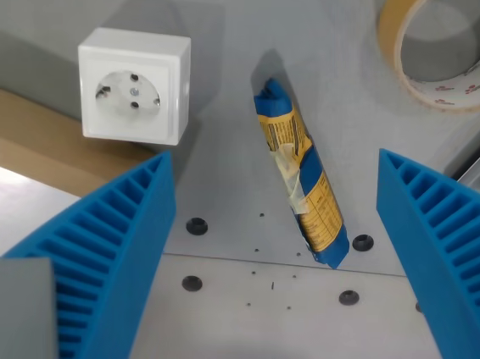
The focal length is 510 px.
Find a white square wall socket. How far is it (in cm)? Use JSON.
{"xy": [134, 73], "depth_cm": 32.6}
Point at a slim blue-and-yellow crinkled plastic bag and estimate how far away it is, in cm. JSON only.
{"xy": [311, 198], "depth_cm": 37.6}
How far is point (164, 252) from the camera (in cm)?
43.6
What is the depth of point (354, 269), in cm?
44.6
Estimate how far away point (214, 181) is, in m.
0.404
